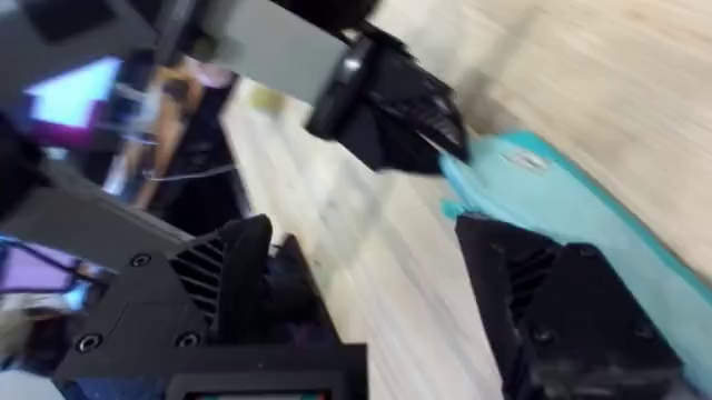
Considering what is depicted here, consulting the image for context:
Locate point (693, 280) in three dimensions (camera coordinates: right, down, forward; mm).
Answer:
(199, 52, 243)

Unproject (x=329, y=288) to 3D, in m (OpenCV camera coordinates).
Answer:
(-0.040, 0.122, 0.524)

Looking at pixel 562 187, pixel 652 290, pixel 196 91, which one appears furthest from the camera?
pixel 196 91

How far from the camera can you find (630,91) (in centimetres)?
30.5

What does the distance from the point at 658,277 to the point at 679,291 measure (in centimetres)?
1.2

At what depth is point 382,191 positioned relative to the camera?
0.49m

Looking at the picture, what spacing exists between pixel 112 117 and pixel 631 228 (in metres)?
2.27

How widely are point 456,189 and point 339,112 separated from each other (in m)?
0.11

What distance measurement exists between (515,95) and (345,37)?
16.6cm

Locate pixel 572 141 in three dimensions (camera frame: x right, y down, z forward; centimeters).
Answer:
(17.1, -4.3, 33.0)

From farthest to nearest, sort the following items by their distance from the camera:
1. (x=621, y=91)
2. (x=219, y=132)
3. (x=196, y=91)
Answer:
(x=219, y=132) → (x=196, y=91) → (x=621, y=91)

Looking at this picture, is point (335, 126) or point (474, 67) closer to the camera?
point (335, 126)

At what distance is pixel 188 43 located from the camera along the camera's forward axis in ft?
0.88

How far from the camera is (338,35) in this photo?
0.33 metres

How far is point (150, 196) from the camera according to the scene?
1442 millimetres

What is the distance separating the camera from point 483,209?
27.0 centimetres

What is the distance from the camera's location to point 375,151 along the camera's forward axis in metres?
0.33

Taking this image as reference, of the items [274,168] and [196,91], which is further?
[196,91]

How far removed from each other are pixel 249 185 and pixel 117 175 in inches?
56.70

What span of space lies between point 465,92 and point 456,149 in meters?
0.13

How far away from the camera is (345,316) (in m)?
0.49

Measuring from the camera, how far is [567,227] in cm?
24.8
